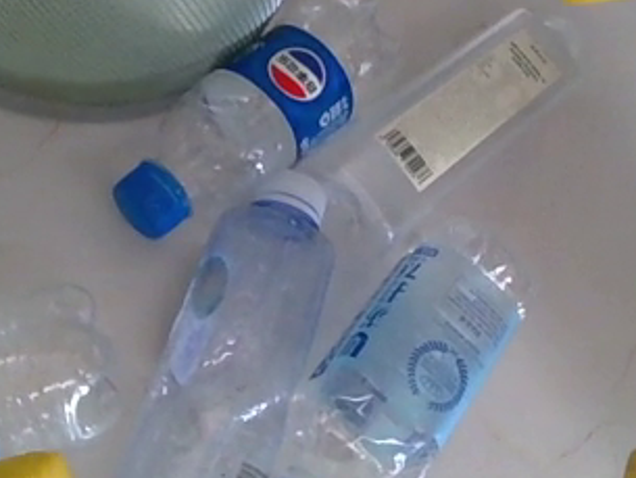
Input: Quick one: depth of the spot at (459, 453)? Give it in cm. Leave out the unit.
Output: 39.1
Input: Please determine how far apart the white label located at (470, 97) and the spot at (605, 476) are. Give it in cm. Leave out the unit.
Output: 20.3
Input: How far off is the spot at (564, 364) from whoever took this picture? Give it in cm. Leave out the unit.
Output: 43.3
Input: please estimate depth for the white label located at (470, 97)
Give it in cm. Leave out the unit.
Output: 39.6
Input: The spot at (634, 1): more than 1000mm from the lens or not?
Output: No
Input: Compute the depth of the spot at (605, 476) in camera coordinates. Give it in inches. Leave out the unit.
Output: 16.4
